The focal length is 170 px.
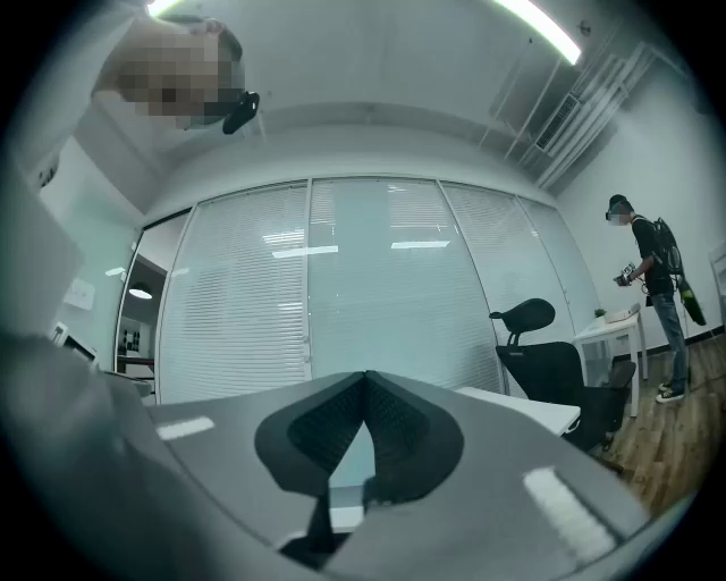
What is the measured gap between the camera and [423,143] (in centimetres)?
153.0

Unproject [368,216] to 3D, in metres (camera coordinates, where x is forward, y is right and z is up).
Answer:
(1.111, 0.018, 0.487)

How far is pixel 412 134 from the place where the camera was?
1.591 meters

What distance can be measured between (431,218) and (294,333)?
1.160 metres

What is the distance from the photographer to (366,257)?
99.8 cm

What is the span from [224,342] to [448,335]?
1.248 m

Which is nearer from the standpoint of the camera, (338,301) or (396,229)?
(338,301)

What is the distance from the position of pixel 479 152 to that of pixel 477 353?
240.4cm

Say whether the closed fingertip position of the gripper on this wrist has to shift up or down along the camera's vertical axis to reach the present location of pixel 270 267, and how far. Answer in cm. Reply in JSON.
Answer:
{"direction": "up", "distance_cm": 17.7}

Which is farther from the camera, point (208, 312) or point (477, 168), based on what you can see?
point (477, 168)

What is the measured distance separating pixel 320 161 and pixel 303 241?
2.850 ft

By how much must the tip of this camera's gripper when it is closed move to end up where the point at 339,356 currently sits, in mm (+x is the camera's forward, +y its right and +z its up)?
(698, -119, -286)

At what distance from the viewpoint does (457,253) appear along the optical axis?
41.43 inches

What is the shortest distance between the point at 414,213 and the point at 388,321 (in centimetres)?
78.9

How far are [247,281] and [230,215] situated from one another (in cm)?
67.2

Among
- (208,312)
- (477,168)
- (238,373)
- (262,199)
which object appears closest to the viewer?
(238,373)

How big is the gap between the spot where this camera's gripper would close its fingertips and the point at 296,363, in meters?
0.813

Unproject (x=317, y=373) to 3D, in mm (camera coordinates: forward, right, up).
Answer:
(768, -235, -419)

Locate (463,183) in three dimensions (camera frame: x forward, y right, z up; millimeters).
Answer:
(1324, 912, 976)

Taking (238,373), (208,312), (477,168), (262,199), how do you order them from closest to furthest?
(238,373) → (208,312) → (262,199) → (477,168)

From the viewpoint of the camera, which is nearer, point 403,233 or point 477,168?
point 403,233

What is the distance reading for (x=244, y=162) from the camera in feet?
4.217

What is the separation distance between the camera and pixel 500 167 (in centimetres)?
156.1

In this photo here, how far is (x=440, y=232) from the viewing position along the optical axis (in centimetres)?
110.3

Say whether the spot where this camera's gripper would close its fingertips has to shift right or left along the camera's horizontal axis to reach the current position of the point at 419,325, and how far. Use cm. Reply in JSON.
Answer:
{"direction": "right", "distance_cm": 29.3}

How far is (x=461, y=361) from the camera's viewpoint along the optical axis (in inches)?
32.29

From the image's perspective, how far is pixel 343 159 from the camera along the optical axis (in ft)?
4.319
